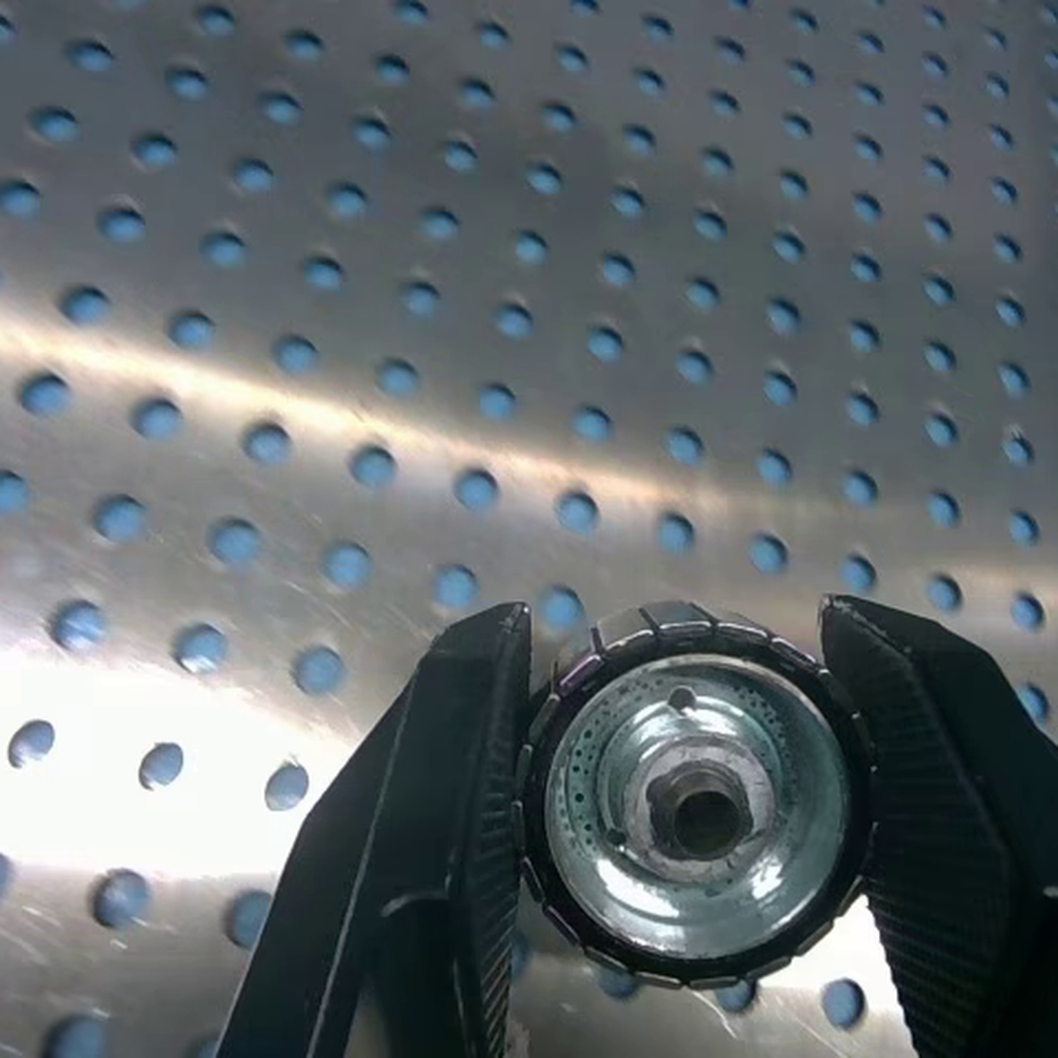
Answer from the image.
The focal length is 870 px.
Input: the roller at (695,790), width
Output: 3.5 centimeters
